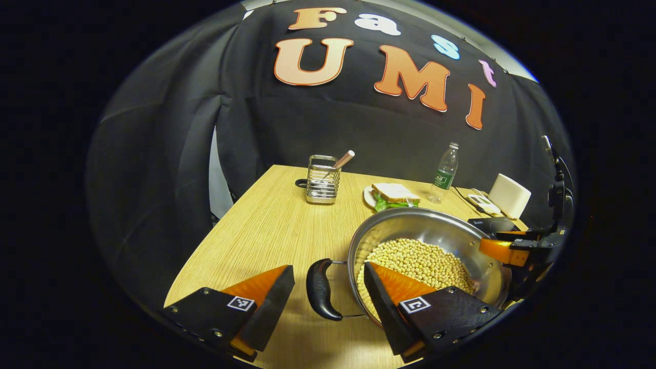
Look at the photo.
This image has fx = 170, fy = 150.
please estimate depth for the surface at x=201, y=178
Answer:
18.9 inches.
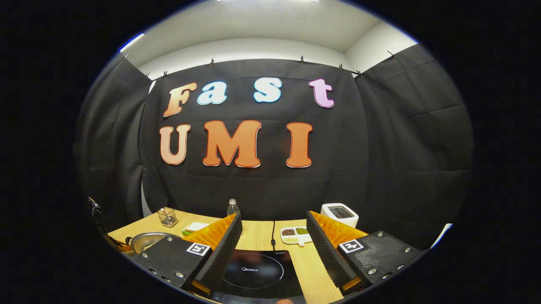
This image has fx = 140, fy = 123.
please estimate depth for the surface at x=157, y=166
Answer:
27.1 inches.
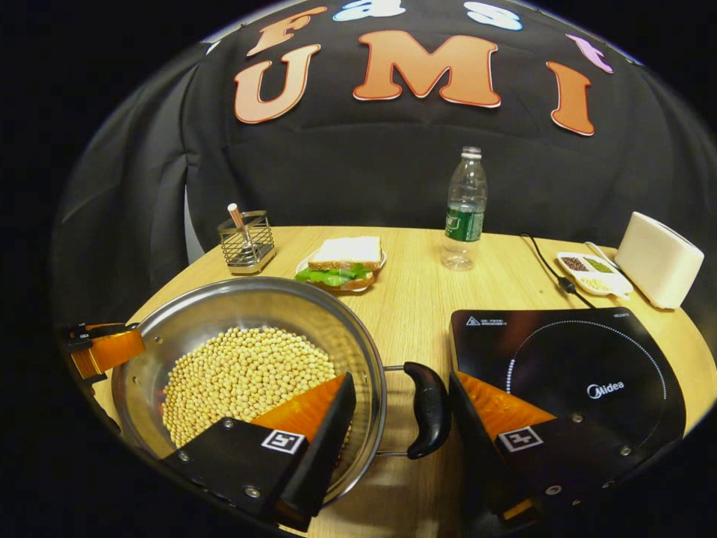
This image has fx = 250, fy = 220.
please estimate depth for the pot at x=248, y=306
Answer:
9.7 inches.
